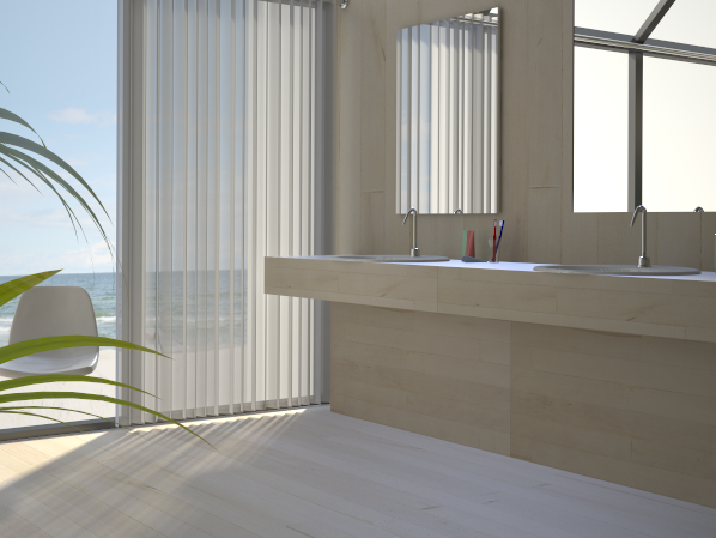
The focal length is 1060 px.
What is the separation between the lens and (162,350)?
4817 mm

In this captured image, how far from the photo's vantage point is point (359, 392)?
16.7 feet

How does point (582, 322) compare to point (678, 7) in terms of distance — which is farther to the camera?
point (678, 7)

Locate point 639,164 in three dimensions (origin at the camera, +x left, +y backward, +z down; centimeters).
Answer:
(-104, -399, -39)

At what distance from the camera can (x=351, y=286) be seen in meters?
4.49

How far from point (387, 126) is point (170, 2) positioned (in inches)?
46.5

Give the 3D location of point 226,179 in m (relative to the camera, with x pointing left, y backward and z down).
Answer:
(0.62, -4.96, -0.42)

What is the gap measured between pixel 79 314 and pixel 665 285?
7.49ft

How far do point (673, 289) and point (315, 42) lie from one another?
102 inches

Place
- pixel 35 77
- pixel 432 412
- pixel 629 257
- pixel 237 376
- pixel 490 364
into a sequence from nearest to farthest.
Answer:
pixel 629 257 < pixel 490 364 < pixel 432 412 < pixel 237 376 < pixel 35 77

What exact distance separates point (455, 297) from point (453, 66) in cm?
123

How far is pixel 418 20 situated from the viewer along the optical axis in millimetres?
4910

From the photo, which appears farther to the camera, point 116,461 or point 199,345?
point 199,345

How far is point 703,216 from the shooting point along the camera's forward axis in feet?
12.4

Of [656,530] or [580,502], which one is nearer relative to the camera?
[656,530]

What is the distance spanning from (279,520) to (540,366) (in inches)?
52.8

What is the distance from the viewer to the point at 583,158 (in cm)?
419

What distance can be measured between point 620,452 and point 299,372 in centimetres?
181

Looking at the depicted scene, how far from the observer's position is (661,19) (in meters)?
3.89

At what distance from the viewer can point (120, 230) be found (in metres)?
4.65

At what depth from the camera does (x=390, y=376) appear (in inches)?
194

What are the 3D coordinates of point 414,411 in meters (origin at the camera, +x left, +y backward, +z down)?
(-0.25, -4.80, 0.63)

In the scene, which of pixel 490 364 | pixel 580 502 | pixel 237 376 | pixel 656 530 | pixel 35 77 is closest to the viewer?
pixel 656 530
